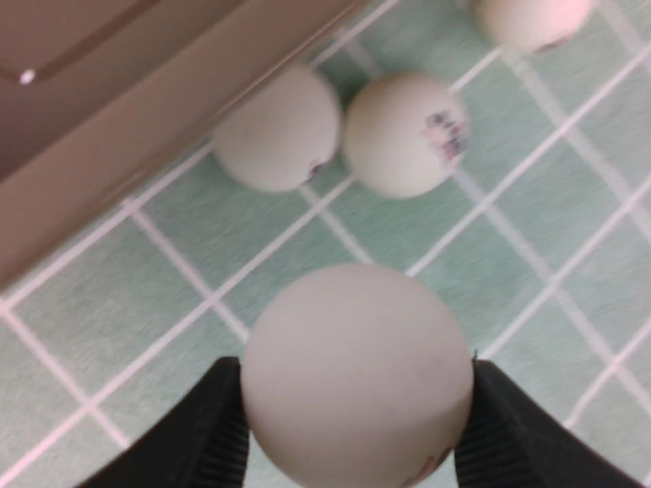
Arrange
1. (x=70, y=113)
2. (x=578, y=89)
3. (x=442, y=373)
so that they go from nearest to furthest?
(x=442, y=373), (x=70, y=113), (x=578, y=89)

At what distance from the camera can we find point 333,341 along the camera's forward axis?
0.312 ft

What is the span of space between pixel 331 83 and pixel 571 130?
89mm

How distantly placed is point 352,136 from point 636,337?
123mm

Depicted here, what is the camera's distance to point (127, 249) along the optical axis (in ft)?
0.638

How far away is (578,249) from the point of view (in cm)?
21.4

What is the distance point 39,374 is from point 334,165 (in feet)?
0.371

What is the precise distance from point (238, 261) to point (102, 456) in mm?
71

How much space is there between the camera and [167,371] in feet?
0.628

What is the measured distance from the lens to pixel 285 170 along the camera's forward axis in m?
0.185

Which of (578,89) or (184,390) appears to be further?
(578,89)

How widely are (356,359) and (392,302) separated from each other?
11 millimetres

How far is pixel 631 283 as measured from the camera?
8.50 inches

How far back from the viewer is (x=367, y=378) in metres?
0.092

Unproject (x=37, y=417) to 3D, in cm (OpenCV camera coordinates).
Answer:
(-8.5, 5.1, 18.3)

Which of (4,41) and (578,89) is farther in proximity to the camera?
(578,89)

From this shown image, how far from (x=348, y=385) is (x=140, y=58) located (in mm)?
144

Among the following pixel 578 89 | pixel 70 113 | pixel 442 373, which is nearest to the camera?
pixel 442 373

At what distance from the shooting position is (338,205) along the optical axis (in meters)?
0.209

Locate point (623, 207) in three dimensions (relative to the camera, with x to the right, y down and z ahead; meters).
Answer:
(0.108, -0.013, 0.221)

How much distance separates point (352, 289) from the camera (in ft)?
0.329

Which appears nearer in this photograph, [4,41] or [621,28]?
[4,41]

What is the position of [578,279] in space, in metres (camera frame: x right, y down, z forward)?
(0.088, 0.012, 0.212)
